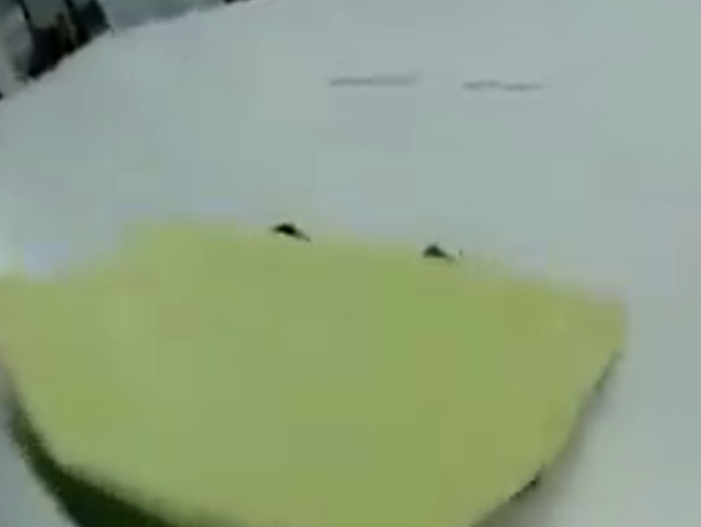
How far would I have to move to get from the surface at (308, 433) to the surface at (137, 6) in a straight line (mm)? Leave out the unit. Answer: 2318
Taking depth into account, what's the distance between the surface at (504, 158) and the surface at (169, 169) (mm)? Leave out the unit. Answer: 341
Less than 1000 mm between the lens and the surface at (504, 158)? Answer: yes
What distance separates the surface at (42, 12) from the camera (mm)? Leave out the unit. Answer: 5354
Can you tell how far the surface at (376, 47) is from the camera (mm)? Leave out the unit. Answer: 719
Between the surface at (683, 145) and the surface at (169, 169), which is nearer the lens? Answer: surface at (683, 145)
Please give distance of the surface at (376, 47) from the surface at (42, 12). I need it in mm. Leave out the unit. Answer: 6362
